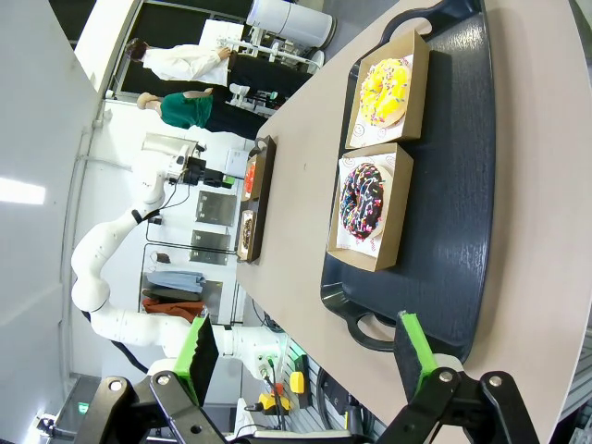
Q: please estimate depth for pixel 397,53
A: The camera is separated from pixel 397,53 by 36.8 centimetres.
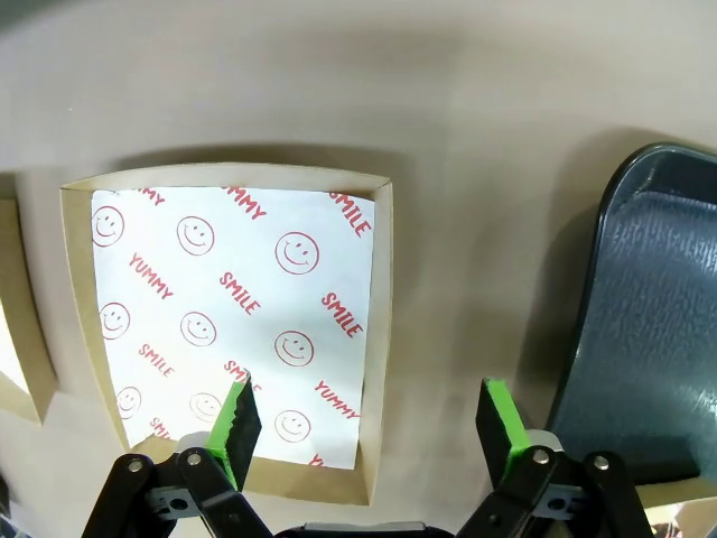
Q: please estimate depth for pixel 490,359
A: The camera is separated from pixel 490,359 by 16.6 centimetres.
